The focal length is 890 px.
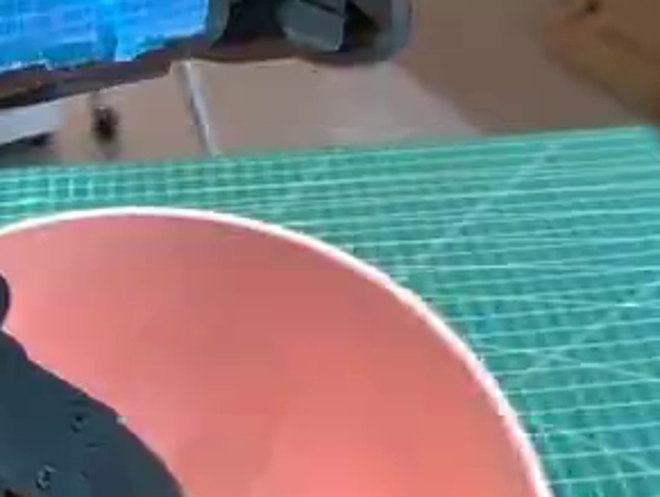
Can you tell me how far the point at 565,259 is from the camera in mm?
417

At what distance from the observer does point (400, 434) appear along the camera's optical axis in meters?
0.254

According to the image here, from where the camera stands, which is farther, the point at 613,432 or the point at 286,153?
the point at 286,153

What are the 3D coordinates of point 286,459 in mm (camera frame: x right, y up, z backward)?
(-14, -65, -278)

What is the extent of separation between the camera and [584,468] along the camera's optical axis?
0.331 m

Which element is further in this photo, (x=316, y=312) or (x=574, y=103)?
(x=574, y=103)

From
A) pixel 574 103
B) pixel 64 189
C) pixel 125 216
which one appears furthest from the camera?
pixel 574 103

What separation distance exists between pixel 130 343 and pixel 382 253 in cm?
16.1

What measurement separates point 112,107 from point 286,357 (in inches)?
59.24

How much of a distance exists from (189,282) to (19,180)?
0.198 meters

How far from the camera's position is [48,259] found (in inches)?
10.38

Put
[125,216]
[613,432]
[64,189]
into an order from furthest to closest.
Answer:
[64,189], [613,432], [125,216]

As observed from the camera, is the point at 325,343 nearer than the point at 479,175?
Yes

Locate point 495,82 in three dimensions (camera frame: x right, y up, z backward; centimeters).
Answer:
(33.2, 33.9, -185.8)

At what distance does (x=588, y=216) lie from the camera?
441 millimetres

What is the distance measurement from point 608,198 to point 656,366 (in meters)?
0.108

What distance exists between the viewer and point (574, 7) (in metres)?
1.875

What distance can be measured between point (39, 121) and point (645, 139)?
1272 mm

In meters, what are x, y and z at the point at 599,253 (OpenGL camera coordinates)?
(0.120, -0.001, -0.421)

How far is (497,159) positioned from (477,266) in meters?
0.086

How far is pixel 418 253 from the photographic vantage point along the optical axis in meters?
0.415

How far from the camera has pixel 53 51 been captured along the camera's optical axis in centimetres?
7.1

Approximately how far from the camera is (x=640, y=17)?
1.750 metres
